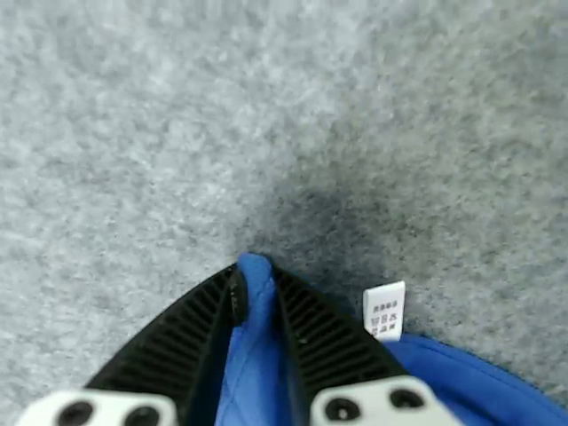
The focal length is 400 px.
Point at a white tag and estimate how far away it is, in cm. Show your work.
Location: (383, 311)
Endpoints: (363, 311), (403, 311)
Apparent span = 403 - 363 = 40 px
Real span ≈ 1.3 cm
Distance from the camera = focal length × real span / apparent span = 400 × 1.3 / 40 = 13.0 cm
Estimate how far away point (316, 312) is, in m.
0.105
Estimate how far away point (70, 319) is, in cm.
14.8
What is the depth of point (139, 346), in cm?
9.2
